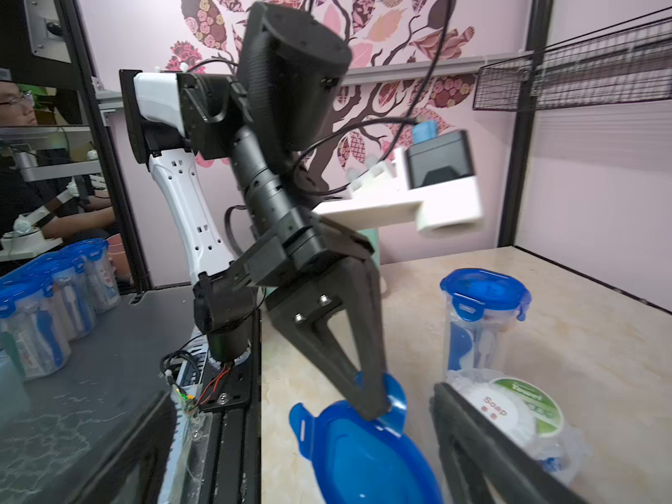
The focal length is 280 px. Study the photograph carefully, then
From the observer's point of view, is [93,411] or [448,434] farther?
[93,411]

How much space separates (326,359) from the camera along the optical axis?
0.171 metres

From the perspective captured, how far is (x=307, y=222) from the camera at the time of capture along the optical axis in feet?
0.486

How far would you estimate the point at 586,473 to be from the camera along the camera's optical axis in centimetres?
32.8

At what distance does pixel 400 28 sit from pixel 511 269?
1.948 ft

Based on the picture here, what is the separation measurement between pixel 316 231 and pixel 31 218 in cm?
126.3

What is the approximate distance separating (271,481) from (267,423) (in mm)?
68

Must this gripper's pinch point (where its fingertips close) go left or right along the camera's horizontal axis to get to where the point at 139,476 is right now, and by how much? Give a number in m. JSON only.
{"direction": "left", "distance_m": 0.041}

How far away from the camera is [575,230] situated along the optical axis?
0.737 meters

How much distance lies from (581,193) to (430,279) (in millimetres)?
384

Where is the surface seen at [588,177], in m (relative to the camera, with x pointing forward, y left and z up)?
(0.701, -0.557, 0.158)

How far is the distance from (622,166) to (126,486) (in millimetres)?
877

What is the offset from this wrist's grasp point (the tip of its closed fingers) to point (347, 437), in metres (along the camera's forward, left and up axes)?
(0.084, -0.017, -0.059)

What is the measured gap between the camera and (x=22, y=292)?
38.4 cm

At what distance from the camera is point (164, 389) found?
411 millimetres

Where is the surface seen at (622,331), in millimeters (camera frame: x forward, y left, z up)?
(527, -461, -119)

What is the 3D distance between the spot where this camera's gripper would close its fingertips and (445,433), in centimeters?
4.5

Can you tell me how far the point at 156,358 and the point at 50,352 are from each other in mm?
171

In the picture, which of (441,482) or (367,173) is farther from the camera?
(441,482)

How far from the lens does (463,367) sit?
38.7cm

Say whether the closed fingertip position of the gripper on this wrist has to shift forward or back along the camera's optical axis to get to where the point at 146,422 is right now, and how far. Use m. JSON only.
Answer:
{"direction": "back", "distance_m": 0.022}

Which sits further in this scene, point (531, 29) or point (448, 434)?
point (531, 29)

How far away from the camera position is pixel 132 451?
0.067 m

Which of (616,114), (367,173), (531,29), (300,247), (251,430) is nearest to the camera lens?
(300,247)

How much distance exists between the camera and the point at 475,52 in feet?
2.416

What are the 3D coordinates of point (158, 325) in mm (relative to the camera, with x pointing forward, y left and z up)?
(553, 371, -143)

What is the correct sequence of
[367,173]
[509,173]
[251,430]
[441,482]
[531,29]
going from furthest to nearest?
[509,173], [531,29], [251,430], [441,482], [367,173]
